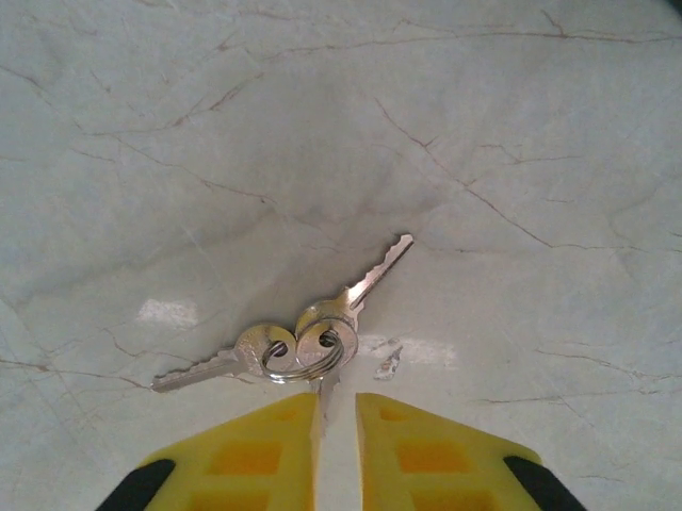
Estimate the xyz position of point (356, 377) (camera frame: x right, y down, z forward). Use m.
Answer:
(0.006, 0.034, 0.116)

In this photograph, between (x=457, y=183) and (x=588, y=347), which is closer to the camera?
(x=457, y=183)

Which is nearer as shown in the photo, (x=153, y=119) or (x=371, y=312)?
(x=153, y=119)

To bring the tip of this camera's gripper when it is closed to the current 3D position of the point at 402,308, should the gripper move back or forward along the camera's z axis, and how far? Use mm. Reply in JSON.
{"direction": "forward", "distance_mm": 19}

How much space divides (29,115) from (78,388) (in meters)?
0.067

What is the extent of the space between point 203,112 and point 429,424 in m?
0.078

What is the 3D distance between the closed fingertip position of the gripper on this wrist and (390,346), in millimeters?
28

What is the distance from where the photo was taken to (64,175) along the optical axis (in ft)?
0.299

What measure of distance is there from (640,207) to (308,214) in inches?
3.50

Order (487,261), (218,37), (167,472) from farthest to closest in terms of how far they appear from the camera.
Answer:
(487,261) → (218,37) → (167,472)

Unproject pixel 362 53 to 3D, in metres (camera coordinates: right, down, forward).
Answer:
(0.006, -0.045, 0.091)

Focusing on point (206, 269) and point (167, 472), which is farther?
point (206, 269)

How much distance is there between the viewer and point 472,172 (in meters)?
0.102

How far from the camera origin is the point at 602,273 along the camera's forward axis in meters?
0.116

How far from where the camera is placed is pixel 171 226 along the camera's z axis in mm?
98

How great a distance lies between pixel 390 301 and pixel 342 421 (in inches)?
1.53

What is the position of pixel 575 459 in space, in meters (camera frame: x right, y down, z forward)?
(0.079, 0.067, 0.136)

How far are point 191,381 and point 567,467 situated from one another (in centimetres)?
12.4

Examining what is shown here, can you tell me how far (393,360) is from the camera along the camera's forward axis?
4.57 inches

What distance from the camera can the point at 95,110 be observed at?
8.8 cm

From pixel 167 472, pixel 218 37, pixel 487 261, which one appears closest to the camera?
pixel 167 472

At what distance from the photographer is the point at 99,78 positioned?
0.284 feet

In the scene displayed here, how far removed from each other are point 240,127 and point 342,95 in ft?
0.078

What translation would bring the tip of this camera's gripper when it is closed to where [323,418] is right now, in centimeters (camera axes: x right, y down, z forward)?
(-0.4, 1.1, 2.7)

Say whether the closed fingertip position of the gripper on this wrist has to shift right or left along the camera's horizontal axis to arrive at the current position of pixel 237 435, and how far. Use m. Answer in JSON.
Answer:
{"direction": "left", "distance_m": 0.017}

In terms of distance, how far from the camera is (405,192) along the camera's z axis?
0.102m

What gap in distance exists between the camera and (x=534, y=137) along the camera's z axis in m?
0.102
